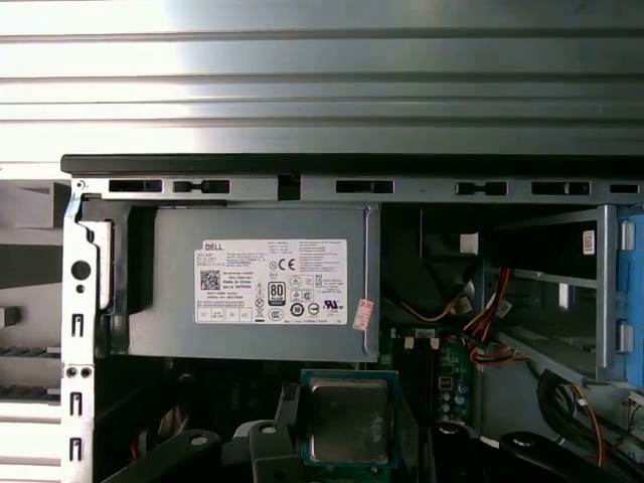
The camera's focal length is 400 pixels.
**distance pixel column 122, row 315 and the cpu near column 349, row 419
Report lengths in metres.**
Around 0.124 m.

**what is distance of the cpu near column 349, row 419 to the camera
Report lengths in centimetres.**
Around 14.1 cm.

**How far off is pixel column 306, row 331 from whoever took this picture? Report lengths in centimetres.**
Around 20.0 cm.

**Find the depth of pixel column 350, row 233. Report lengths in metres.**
Around 0.199 m.

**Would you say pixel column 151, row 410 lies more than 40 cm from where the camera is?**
No.

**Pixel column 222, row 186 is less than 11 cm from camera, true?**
No.

